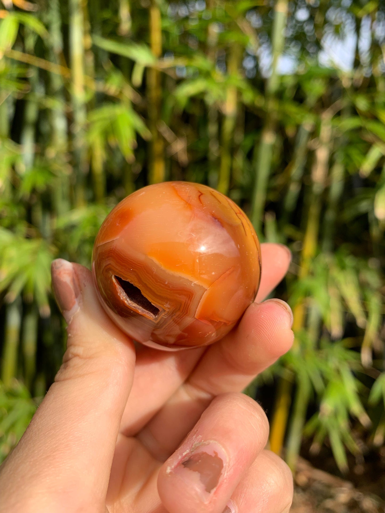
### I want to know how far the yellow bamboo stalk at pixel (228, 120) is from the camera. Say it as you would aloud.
one hundred sixty-nine centimetres

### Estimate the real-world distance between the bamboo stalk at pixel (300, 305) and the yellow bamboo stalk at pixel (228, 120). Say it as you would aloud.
sixty-three centimetres

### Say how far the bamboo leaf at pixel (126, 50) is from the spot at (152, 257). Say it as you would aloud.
seventy-nine centimetres

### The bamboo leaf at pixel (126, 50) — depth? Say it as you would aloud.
one hundred forty-seven centimetres

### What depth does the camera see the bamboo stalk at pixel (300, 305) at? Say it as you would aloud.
one hundred seventy-three centimetres

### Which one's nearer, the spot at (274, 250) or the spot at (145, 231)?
the spot at (145, 231)

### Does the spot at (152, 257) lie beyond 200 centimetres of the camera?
no

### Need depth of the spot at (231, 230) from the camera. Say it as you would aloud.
ninety-six centimetres

